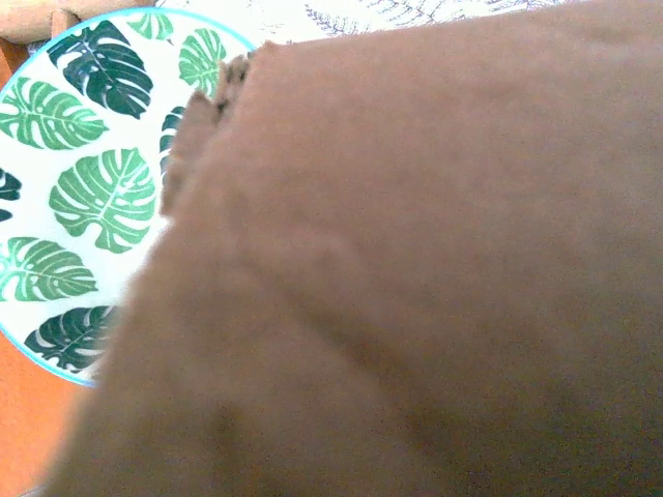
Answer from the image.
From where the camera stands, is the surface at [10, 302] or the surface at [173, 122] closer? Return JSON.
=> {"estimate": "surface at [10, 302]"}
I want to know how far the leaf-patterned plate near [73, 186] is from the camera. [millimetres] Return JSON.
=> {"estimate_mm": 161}
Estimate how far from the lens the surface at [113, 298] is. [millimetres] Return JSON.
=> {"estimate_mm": 159}
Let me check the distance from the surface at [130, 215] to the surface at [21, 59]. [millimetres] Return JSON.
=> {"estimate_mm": 97}
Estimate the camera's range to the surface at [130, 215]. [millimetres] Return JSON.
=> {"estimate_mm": 173}
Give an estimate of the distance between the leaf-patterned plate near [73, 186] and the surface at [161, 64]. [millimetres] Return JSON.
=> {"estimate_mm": 62}
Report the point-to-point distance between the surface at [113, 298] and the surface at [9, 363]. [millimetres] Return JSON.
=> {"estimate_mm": 62}
